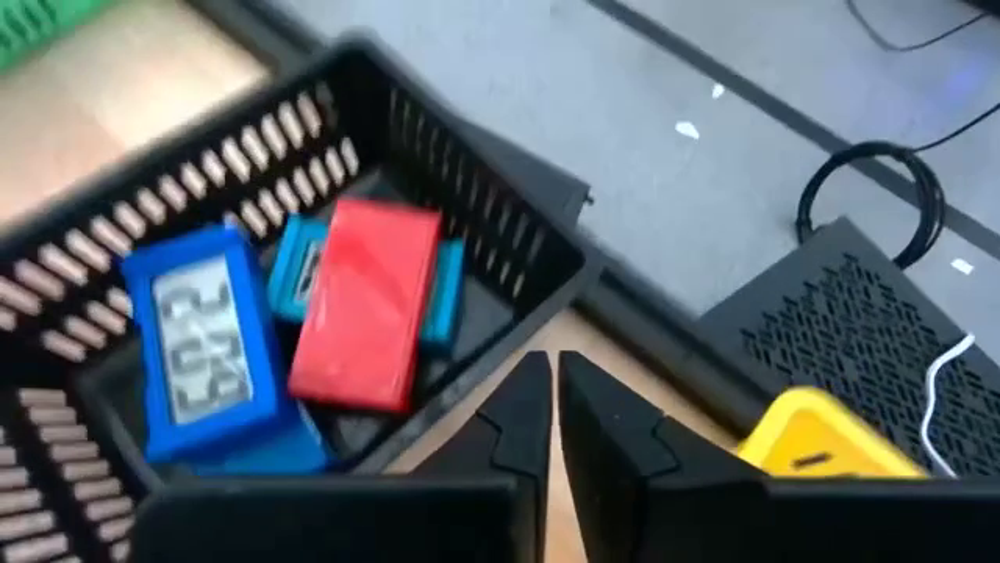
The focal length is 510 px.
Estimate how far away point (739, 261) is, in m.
1.129
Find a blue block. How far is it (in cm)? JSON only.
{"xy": [439, 329], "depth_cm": 16.7}
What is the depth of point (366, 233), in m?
0.164
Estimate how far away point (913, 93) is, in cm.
136.5
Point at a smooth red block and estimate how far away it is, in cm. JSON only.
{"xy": [352, 365], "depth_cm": 15.0}
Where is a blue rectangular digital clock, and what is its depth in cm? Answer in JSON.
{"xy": [221, 405], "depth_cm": 14.2}
